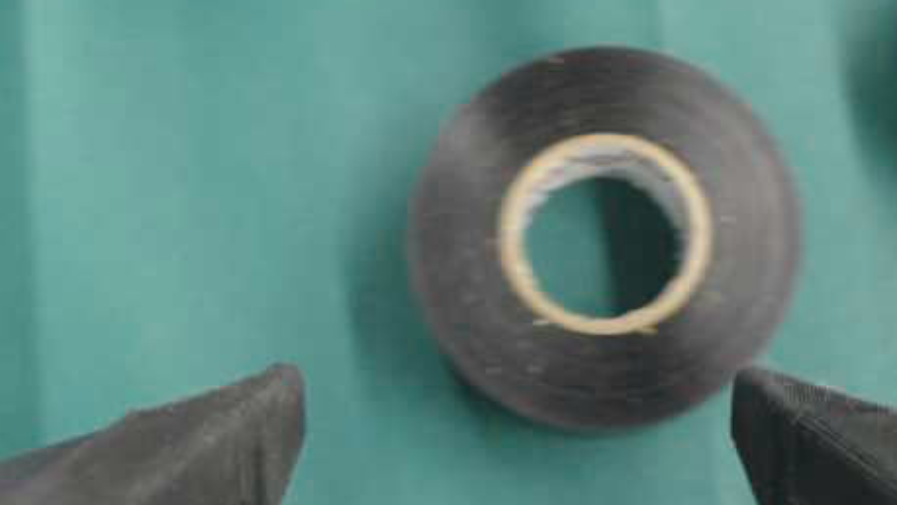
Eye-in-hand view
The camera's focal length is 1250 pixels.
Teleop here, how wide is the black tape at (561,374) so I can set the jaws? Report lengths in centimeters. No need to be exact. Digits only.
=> 7
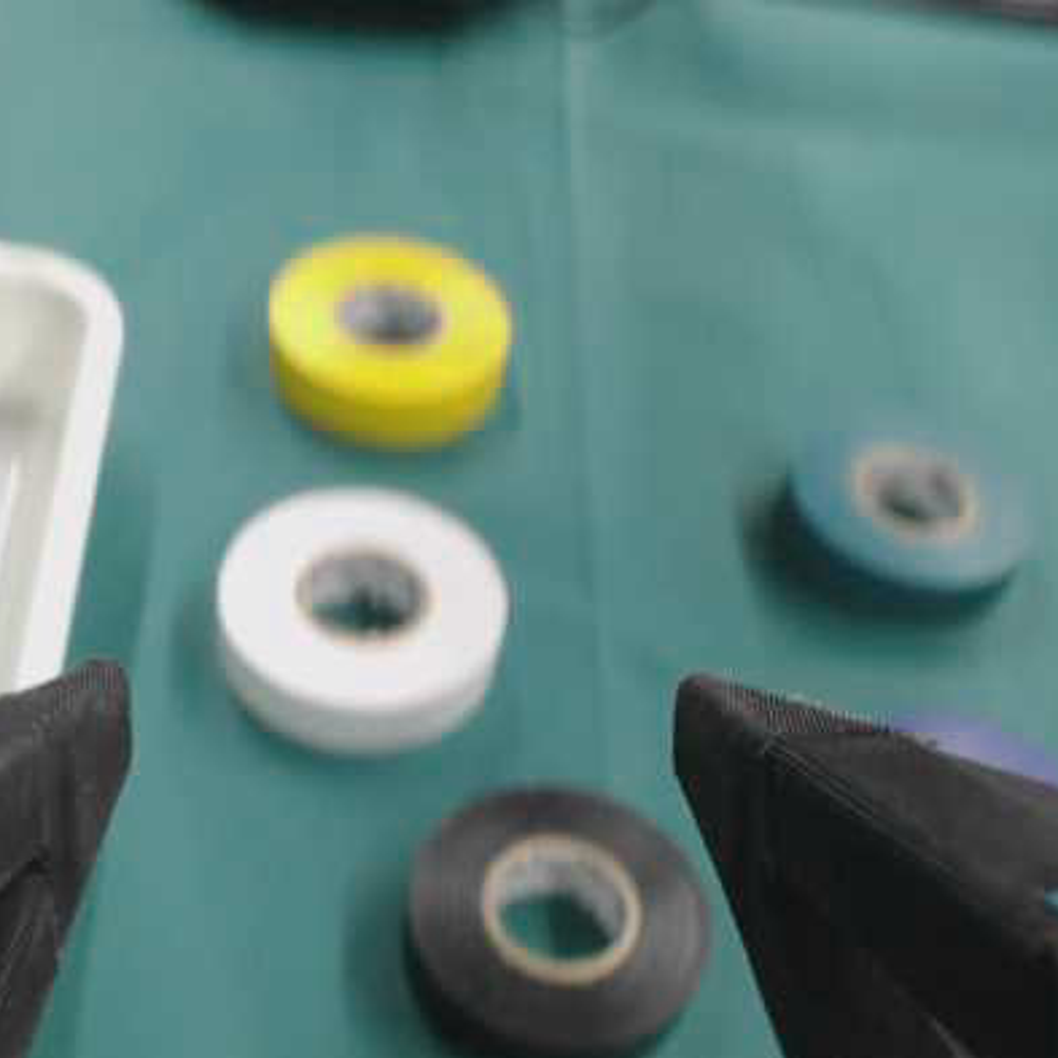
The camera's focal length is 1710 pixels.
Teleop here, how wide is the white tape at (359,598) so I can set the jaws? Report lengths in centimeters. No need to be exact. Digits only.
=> 7
